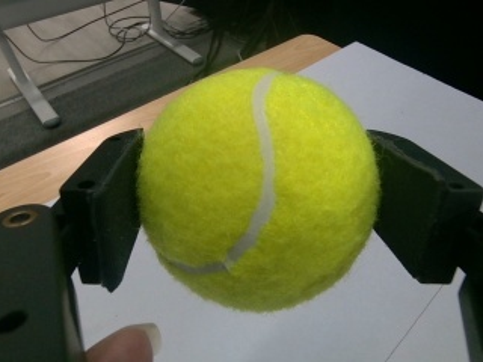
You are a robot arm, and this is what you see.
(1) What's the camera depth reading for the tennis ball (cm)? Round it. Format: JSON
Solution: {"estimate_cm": 8}
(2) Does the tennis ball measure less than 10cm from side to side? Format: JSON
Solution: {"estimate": true}
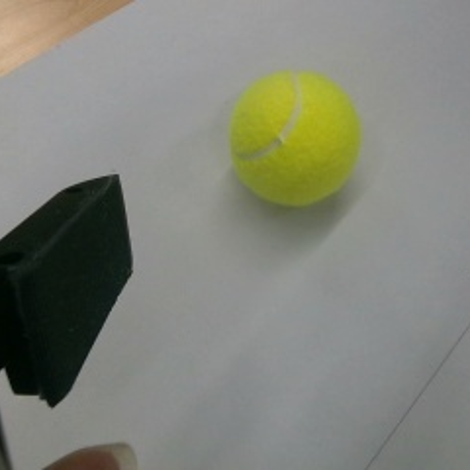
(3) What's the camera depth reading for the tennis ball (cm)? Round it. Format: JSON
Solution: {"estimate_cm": 18}
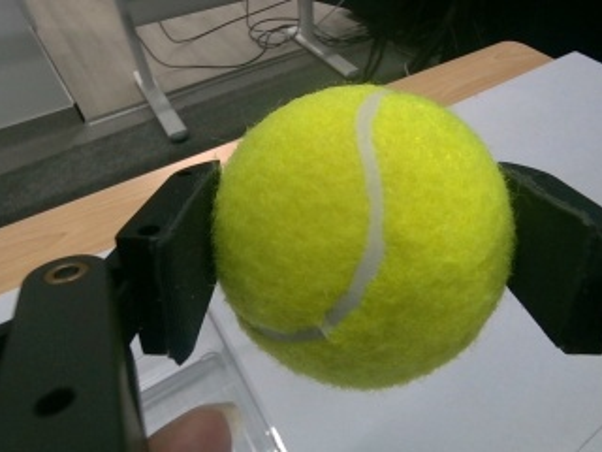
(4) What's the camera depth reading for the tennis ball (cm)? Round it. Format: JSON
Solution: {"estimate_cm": 8}
